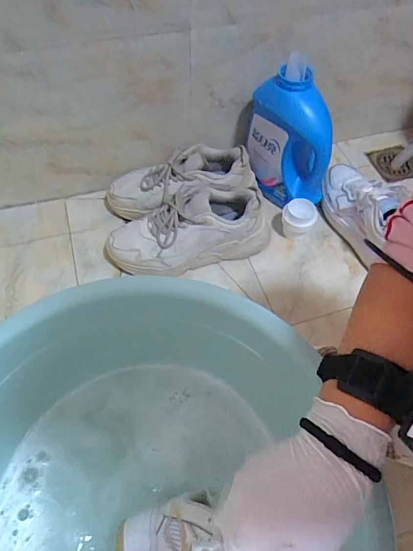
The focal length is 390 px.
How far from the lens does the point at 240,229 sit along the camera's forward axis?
25.66 inches

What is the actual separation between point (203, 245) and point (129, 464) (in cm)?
33.5

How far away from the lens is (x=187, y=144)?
2.470 feet

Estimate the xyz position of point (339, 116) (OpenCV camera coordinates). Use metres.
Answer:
(0.276, -0.330, 0.815)

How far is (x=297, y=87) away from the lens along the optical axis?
593 millimetres

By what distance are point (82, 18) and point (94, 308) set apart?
0.388 meters

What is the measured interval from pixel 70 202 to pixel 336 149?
56.3cm

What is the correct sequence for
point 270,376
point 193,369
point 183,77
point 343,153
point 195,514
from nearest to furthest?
1. point 195,514
2. point 270,376
3. point 193,369
4. point 183,77
5. point 343,153

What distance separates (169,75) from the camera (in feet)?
2.080

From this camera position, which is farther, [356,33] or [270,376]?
[356,33]

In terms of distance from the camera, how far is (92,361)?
519mm

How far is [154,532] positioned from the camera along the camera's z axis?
39.6 centimetres

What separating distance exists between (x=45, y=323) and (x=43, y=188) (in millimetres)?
391

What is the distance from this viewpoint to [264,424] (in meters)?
0.505

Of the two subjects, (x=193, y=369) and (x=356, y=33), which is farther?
(x=356, y=33)

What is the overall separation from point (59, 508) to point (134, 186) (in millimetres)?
510

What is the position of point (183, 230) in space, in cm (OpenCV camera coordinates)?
(-3.8, -7.3, 63.6)

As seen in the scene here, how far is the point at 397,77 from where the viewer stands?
0.770 metres

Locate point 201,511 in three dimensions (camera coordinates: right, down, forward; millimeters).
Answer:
(-5, 237, 395)

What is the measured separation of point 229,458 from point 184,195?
41.2 centimetres

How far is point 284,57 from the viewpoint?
2.283 ft

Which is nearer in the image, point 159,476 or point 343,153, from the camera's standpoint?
point 159,476

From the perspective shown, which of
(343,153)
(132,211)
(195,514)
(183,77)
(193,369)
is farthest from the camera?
(343,153)
